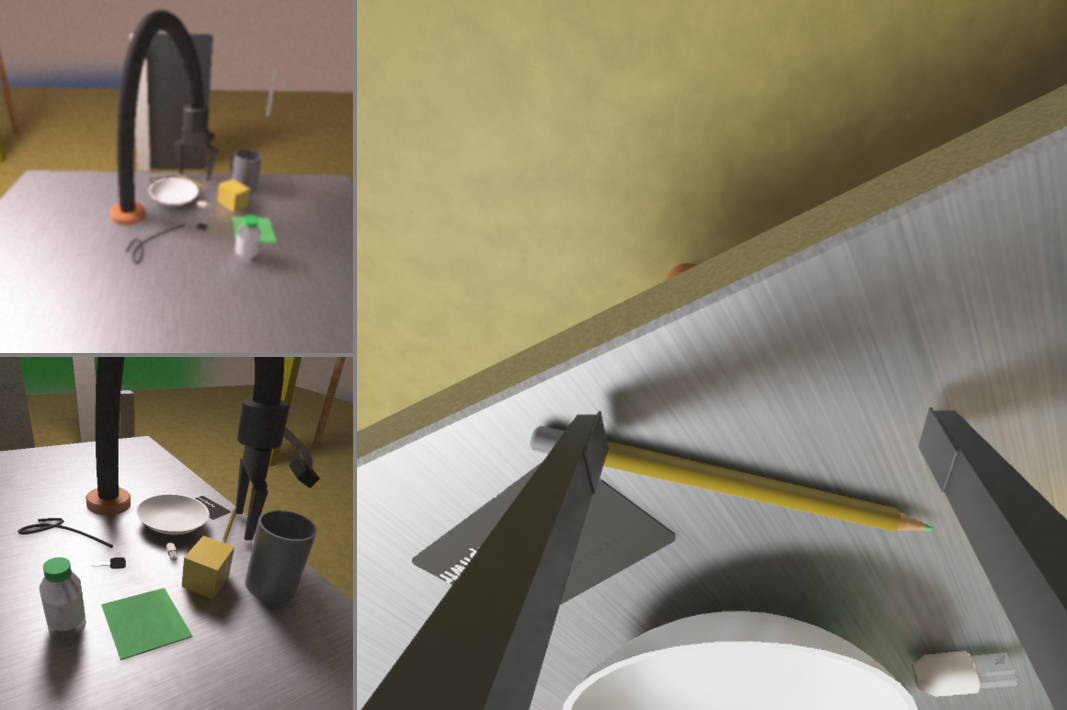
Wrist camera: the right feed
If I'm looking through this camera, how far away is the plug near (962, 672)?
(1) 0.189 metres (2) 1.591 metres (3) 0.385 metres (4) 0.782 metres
1
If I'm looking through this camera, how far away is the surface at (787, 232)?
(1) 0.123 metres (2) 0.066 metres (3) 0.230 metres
1
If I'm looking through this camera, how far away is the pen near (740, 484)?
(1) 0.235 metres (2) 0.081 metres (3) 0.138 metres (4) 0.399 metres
3
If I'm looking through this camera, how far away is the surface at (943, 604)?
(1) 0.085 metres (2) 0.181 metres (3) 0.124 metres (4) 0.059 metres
2
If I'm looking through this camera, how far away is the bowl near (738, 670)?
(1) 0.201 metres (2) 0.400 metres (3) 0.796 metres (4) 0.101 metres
1
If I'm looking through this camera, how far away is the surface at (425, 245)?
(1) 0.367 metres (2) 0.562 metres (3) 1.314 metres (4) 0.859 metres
4
